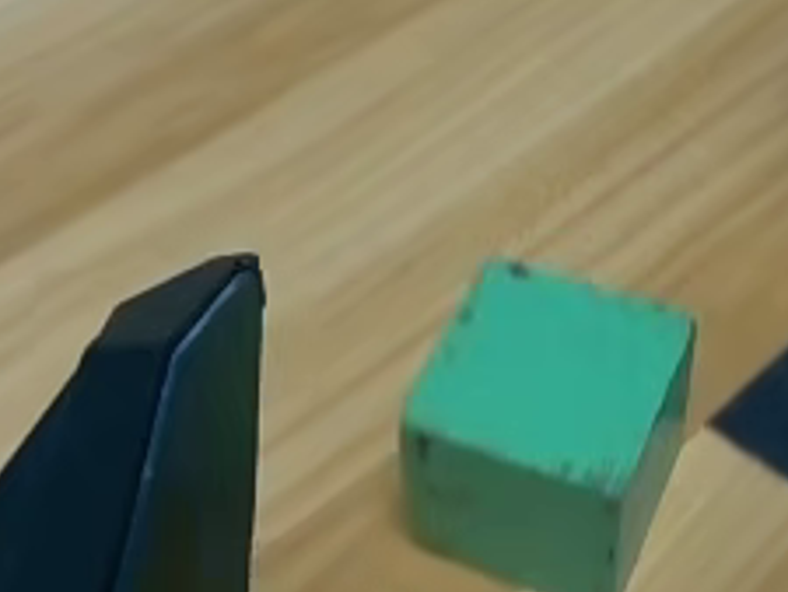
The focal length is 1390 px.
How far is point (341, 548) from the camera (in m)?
0.25
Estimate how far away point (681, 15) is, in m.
0.36
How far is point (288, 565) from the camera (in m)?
0.25
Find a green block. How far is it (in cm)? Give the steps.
Pixel: (541, 432)
Opposite edges: (487, 573), (594, 287)
Size in pixels = sqrt((594 - 487)^2 + (573 - 287)^2) = 305 px
Actual size ≈ 5.3 cm
Distance = focal length * actual size / size in pixels = 1390 * 5.3 / 305 = 24.2 cm
